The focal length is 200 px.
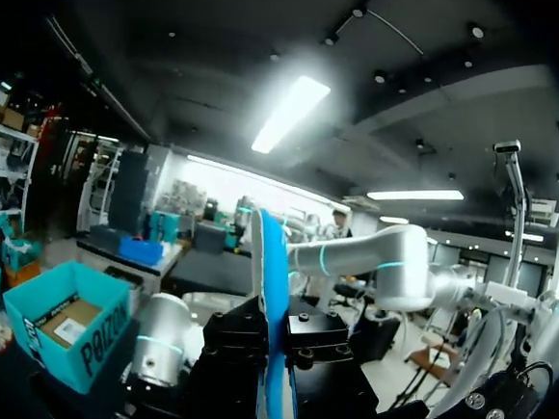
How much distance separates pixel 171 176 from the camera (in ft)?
16.849

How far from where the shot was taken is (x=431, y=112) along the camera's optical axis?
1.883m

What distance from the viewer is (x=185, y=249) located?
1988 mm

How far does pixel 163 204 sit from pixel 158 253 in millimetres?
4397

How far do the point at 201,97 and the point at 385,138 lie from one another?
3.429 m

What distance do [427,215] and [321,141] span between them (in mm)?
4458

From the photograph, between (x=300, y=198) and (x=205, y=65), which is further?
(x=300, y=198)

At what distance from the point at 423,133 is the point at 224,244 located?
325.9 cm

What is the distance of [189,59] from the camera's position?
217.1 centimetres

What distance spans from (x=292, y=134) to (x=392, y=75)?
92.81 inches

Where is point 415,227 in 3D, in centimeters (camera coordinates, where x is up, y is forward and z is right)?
(-3.3, 35.1, 28.1)

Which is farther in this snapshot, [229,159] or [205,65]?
[229,159]

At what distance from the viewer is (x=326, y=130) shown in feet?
10.835

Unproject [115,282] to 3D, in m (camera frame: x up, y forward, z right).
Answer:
(-0.243, 0.501, -0.570)

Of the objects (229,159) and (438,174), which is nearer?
(438,174)

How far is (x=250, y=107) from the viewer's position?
10.891 ft

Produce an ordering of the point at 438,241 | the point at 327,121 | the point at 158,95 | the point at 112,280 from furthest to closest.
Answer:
the point at 438,241
the point at 158,95
the point at 327,121
the point at 112,280

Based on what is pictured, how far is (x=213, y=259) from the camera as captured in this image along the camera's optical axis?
1.908 m

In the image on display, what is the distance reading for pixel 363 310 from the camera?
1784 millimetres

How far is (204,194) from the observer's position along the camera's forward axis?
17.149ft

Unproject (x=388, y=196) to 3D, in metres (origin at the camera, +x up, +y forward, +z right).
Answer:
(0.296, 3.897, 2.325)

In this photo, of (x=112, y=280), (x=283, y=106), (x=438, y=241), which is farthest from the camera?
(x=438, y=241)

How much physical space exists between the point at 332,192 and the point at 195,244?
13.665 feet
